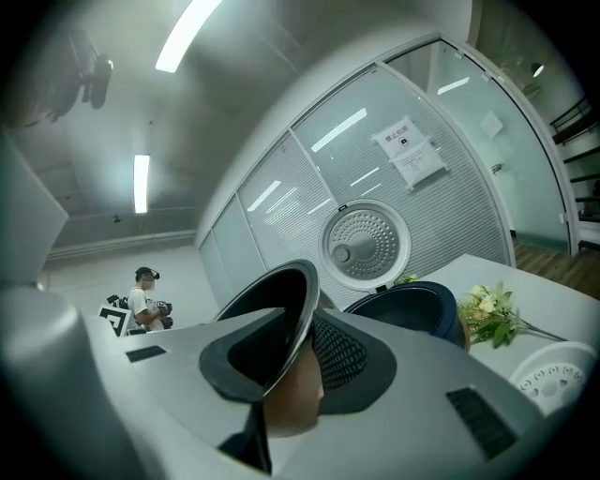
- Can you tell me whether point <200, 230> or point <323, 137> is closer to the camera?
= point <323, 137>
- is point <236, 268> behind point <257, 317> depth-wise
Yes or no?
= Yes.
- What is the distance between point <205, 305> and point <210, 205>, measured point to point? Use m. Digits only.
= 2.10
- Is the distance from the camera to point <329, 193> smaller than the distance from the camera to point <205, 305>? Yes or no?
= Yes.
- What is the distance between the camera and point <210, 205>? Use m. Digits only.
= 2.31
